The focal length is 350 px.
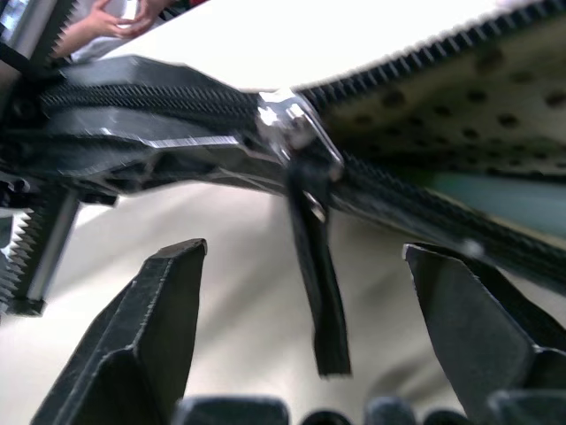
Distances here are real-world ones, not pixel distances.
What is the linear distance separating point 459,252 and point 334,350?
0.037 metres

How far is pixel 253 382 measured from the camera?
0.128m

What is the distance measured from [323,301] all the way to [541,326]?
4.2cm

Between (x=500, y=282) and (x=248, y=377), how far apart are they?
3.73 inches

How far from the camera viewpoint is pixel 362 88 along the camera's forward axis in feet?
0.225

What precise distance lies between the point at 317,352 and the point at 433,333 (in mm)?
30

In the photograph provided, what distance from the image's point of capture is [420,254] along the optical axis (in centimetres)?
9.1

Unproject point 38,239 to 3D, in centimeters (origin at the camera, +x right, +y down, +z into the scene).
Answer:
(-8.1, 0.9, 11.6)

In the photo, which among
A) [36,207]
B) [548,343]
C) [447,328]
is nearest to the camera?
[548,343]

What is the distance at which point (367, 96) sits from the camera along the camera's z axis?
69 mm

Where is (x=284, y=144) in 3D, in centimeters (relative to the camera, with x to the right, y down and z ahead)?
(0.1, -1.5, 7.7)

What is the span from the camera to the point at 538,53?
0.209 ft

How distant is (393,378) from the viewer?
0.105m

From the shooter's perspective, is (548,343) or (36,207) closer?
(548,343)

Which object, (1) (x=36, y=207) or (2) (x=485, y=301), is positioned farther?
(1) (x=36, y=207)

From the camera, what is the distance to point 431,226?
0.079m

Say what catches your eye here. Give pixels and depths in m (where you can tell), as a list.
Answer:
- black zipper pull cord (317,274)
- metal slider (287,123): 0.074 m

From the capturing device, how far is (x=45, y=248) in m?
0.117
